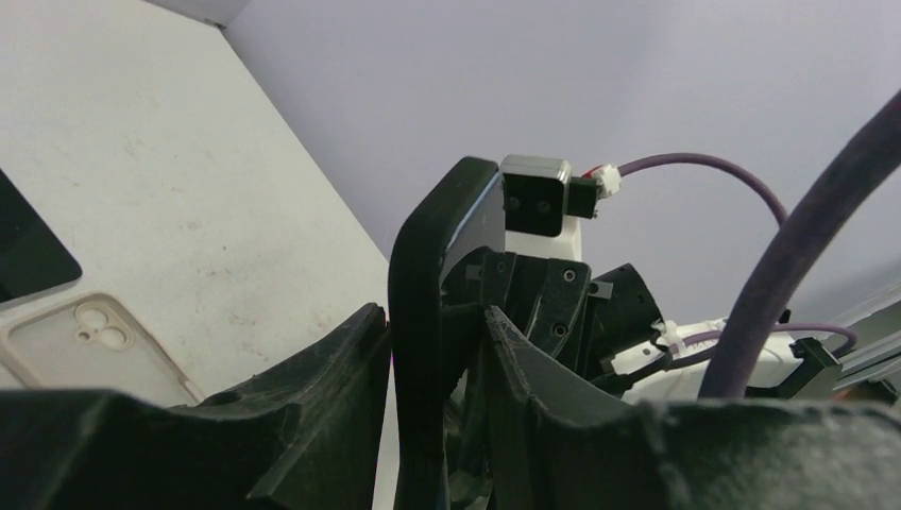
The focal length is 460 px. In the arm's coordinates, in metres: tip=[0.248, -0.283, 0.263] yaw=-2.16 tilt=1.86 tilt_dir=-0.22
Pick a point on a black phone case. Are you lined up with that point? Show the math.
Black phone case: at (420, 266)
Spot straight below the gripper: below the picture
Gap right in the picture ≈ -0.027 m
Gap up in the picture ≈ -0.037 m (as if seen from straight overhead; perspective puts the point's pixel above the landing spot)
Picture right, in the arm's axes = (cos(yaw), sin(yaw)) = (cos(-2.16), sin(-2.16)) = (-0.556, -0.831)
Picture up, in the arm's axes = (-sin(yaw), cos(yaw)) = (0.831, -0.556)
Move = gap right · picture right + gap up · picture up = -0.027 · (-0.556, -0.831) + (-0.037) · (0.831, -0.556) = (-0.016, 0.043) m
Goal = tip + move = (0.248, -0.283) + (-0.016, 0.043) = (0.232, -0.240) m
Distance to move = √((-0.016)² + 0.043²) = 0.046 m
Lined up (within 0.02 m)? 0.046 ≥ 0.02, so no
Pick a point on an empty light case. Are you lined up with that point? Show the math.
Empty light case: at (90, 340)
Spot straight below the gripper: below the picture
Gap right in the picture ≈ -0.072 m
Gap up in the picture ≈ 0.123 m
Picture right, in the arm's axes = (cos(yaw), sin(yaw)) = (cos(-2.16), sin(-2.16)) = (-0.556, -0.831)
Picture up, in the arm's axes = (-sin(yaw), cos(yaw)) = (0.831, -0.556)
Move = gap right · picture right + gap up · picture up = -0.072 · (-0.556, -0.831) + 0.123 · (0.831, -0.556) = (0.142, -0.009) m
Goal = tip + move = (0.248, -0.283) + (0.142, -0.009) = (0.390, -0.292) m
Distance to move = √(0.142² + (-0.009)²) = 0.142 m
Lined up (within 0.02 m)? 0.142 ≥ 0.02, so no
